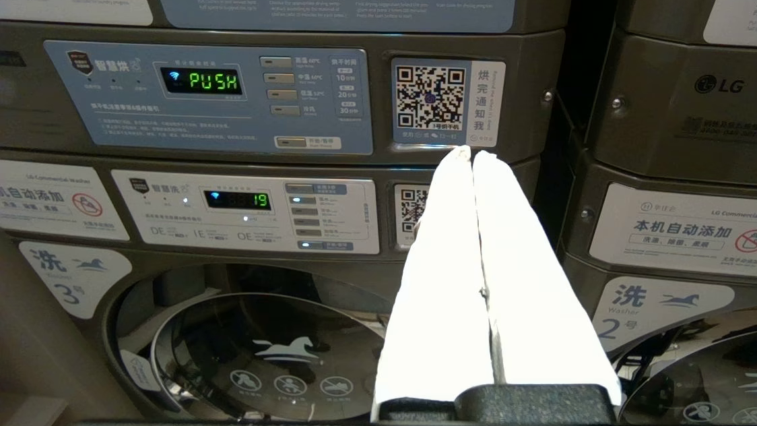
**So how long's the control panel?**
280 millimeters

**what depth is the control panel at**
401 millimeters

